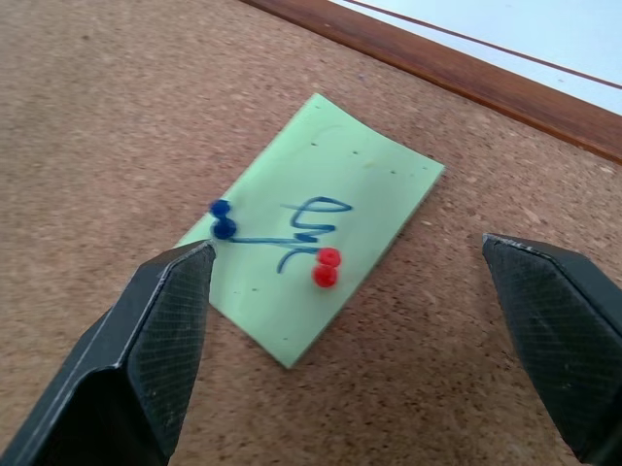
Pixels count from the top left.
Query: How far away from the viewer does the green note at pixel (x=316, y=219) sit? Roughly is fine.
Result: Around 5 inches.
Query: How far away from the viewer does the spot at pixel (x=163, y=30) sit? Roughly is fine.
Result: Around 7 inches.
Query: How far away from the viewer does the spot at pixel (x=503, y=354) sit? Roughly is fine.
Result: Around 4 inches.
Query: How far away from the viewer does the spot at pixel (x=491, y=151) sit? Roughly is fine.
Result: Around 5 inches.
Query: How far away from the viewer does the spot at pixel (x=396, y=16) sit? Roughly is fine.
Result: Around 6 inches.
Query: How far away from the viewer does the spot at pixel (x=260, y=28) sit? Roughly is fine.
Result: Around 7 inches.
